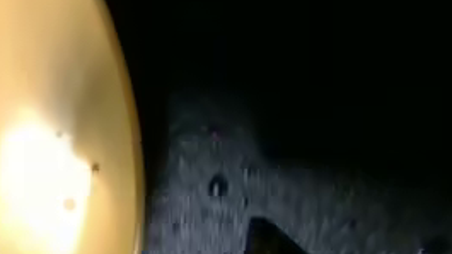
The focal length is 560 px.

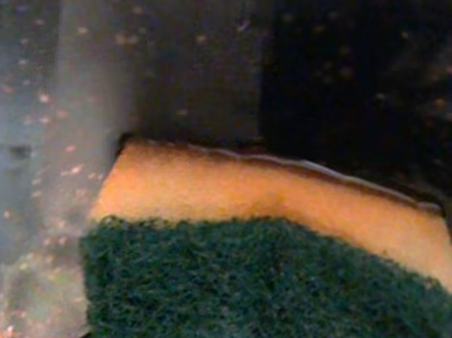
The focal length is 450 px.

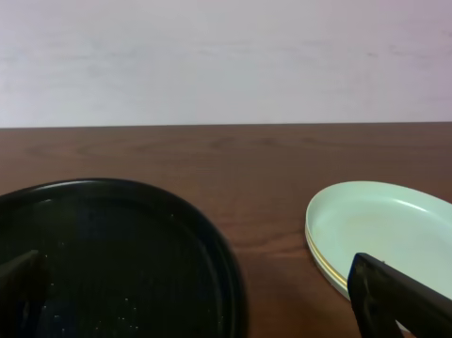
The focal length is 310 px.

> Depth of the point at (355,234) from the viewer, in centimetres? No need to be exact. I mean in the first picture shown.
12 cm
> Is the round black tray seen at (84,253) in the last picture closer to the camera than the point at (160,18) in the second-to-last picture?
no
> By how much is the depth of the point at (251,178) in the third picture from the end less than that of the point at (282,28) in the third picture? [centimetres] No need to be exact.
43 cm
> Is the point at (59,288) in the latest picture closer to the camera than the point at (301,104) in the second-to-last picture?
no
